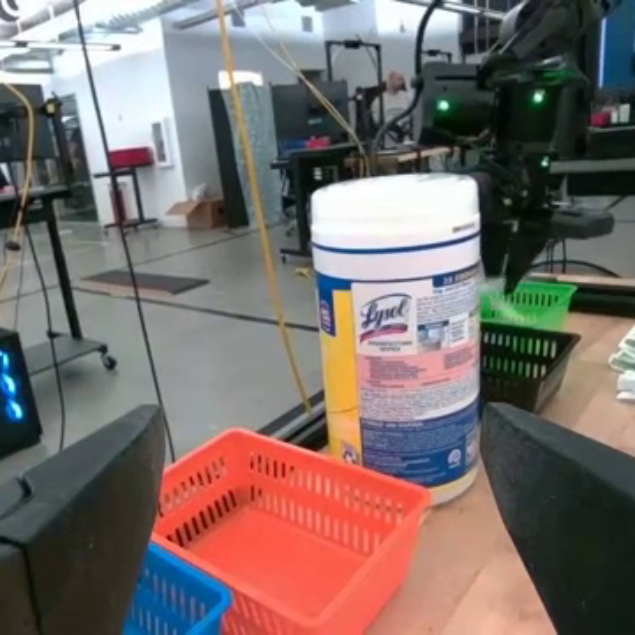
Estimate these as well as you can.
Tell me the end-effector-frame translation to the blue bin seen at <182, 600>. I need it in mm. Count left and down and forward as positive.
+51, +160, +112

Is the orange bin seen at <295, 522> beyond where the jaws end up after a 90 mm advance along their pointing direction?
yep

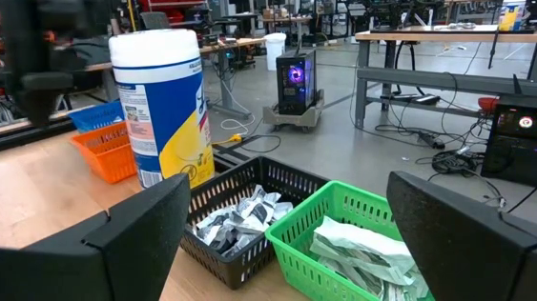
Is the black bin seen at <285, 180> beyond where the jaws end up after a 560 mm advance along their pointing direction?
nope

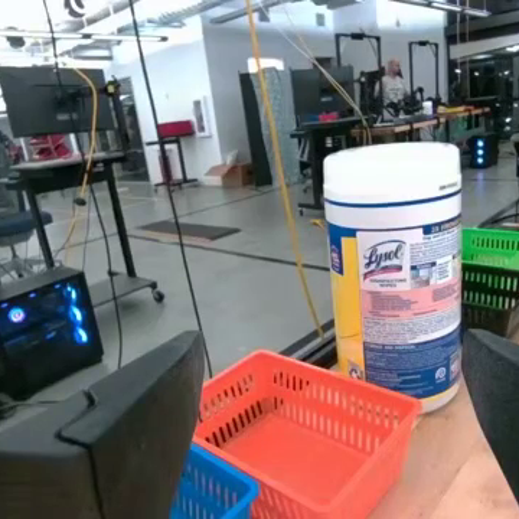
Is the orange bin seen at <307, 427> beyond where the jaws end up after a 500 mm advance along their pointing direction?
nope

